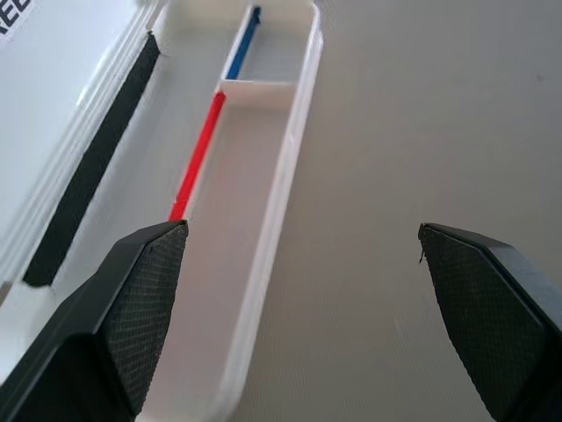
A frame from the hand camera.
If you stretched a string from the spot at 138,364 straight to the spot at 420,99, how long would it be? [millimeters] The estimated distance from the spot at 420,99 to the spot at 138,364 is 186 millimeters.
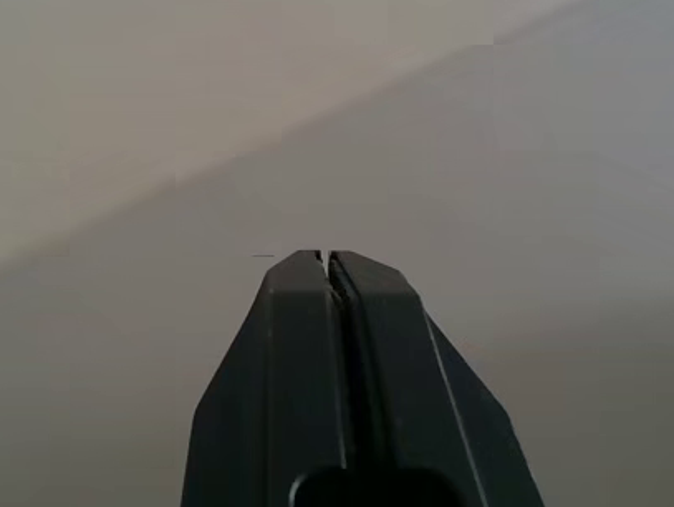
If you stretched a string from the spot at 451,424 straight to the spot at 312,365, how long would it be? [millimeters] The estimated distance from the spot at 312,365 to the spot at 451,424 is 15 millimeters.
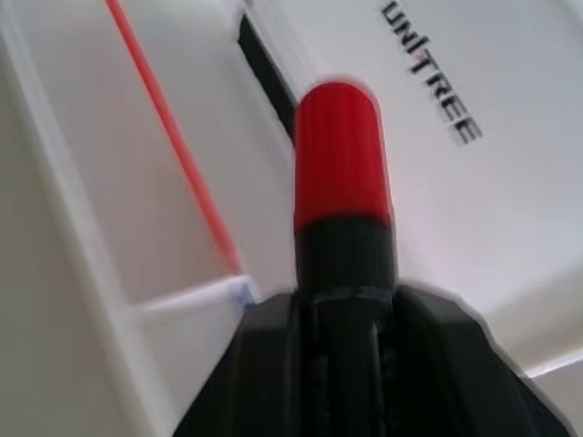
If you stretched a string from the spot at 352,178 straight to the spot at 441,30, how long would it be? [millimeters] The estimated distance from the spot at 441,30 to the spot at 352,178 is 112 millimeters.
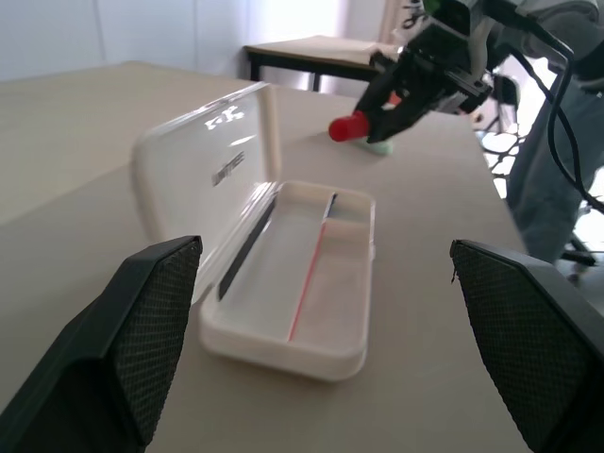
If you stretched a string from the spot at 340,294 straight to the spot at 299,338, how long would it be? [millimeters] The estimated distance from the spot at 299,338 to the spot at 340,294 is 51 millimeters.
